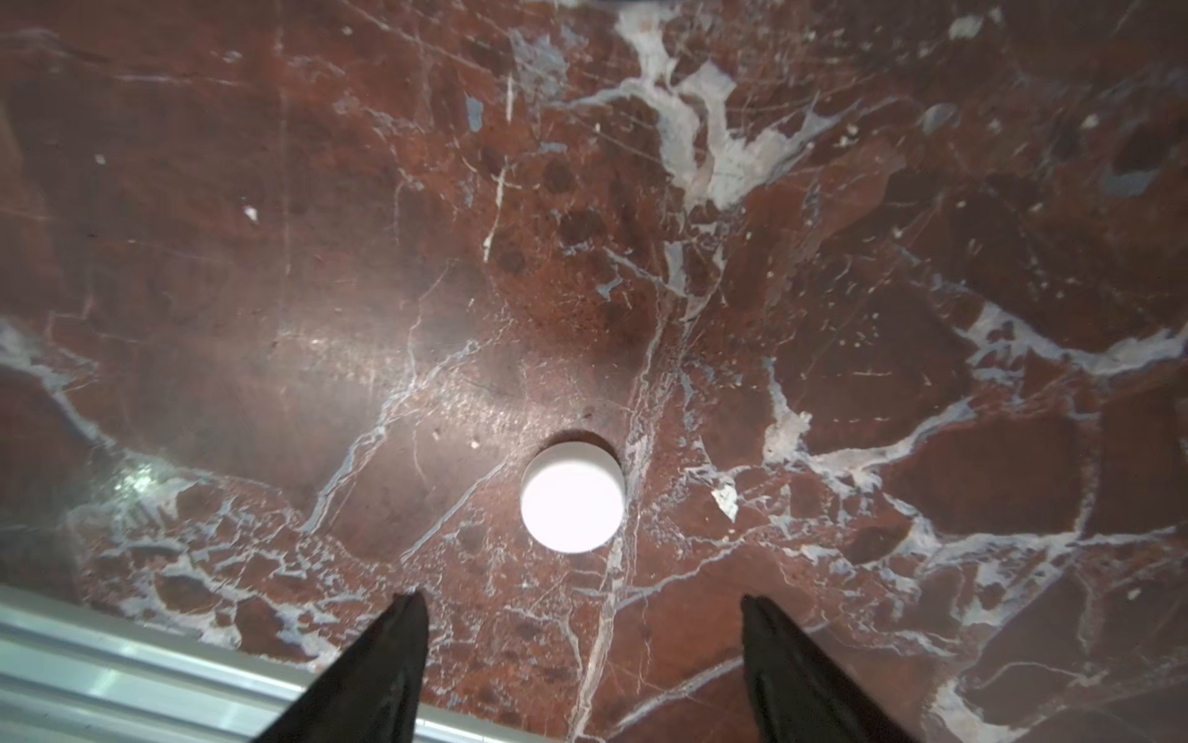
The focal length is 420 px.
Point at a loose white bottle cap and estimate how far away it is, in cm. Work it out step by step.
Pixel: (572, 498)
Endpoints: (572, 442), (572, 553)
Apparent span = 553 - 442 = 111 px
Actual span ≈ 4.0 cm
Depth = focal length * actual span / apparent span = 420 * 4.0 / 111 = 15.1 cm
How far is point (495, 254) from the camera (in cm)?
14.0
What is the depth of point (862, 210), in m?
0.14
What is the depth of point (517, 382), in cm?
15.4
